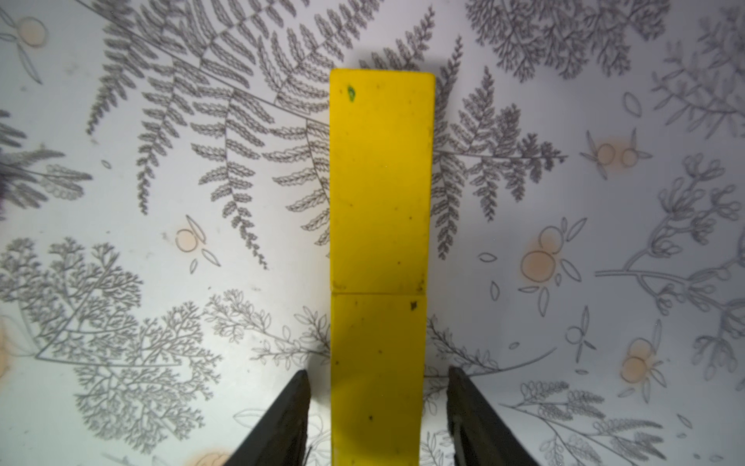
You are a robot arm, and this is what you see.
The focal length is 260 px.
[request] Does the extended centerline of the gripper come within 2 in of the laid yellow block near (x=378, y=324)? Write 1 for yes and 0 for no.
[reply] 1
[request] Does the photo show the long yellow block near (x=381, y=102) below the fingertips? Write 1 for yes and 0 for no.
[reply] 0.
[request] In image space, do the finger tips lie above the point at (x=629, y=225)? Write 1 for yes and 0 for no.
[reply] 0.
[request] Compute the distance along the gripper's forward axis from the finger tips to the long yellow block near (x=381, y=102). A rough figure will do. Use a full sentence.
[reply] The gripper's remaining advance to be level with the long yellow block near (x=381, y=102) is 0.02 m.
